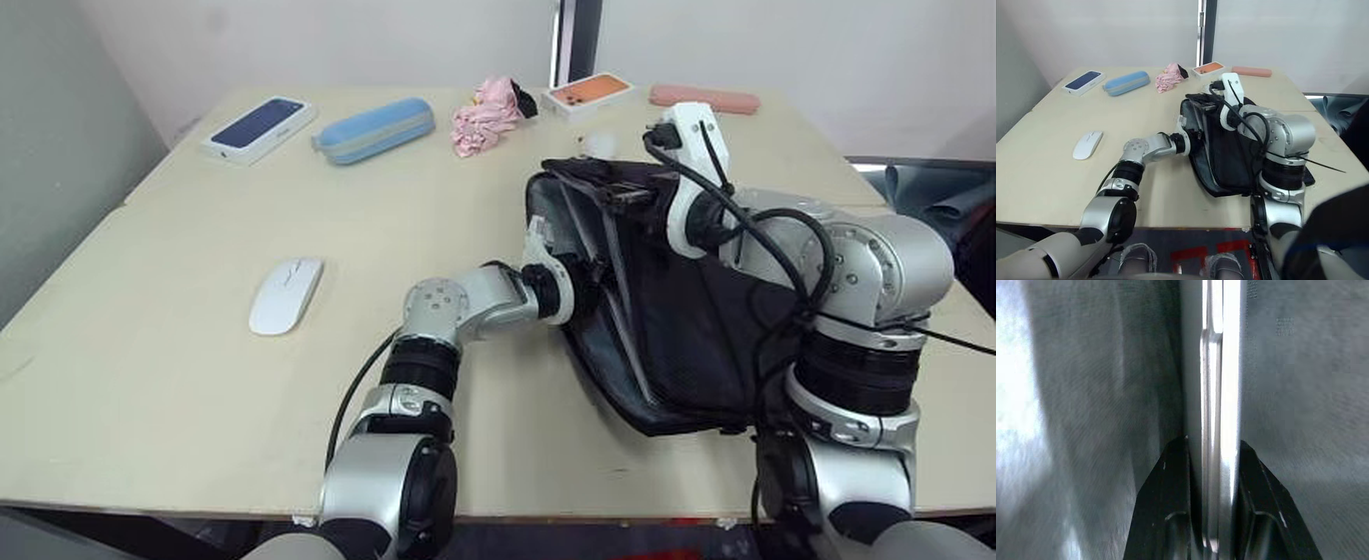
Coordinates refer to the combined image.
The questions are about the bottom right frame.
Could you check which is nearer to the camera, point (1210, 342) or point (1252, 452)? -> point (1210, 342)
Along the viewing direction, how far away is point (1275, 495)? I need it in metres. Number only. -> 0.065
Tell me the distance between point (1236, 413) and point (1199, 466). I need it in metres. Number only. -> 0.019
Depth reading at the silver laptop near (1213, 368)? I need it in metres. Number only. -> 0.059
